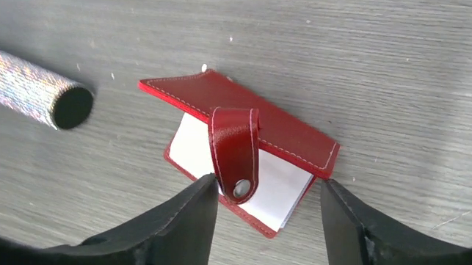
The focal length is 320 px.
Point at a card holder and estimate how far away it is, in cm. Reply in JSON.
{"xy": [241, 140], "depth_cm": 13.9}
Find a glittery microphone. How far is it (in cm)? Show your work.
Location: (38, 92)
Opposite edges: (10, 107), (29, 63)
Size in the image = √((29 − 10)² + (107 − 63)²) = 48 px
Physical size ≈ 3.6 cm
Depth = focal length × physical size / size in the image = 320 × 3.6 / 48 = 24.0 cm
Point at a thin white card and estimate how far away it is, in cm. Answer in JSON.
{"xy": [285, 180], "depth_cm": 19.7}
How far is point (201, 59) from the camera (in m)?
0.23
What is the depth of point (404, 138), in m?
0.20
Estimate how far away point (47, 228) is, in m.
0.28
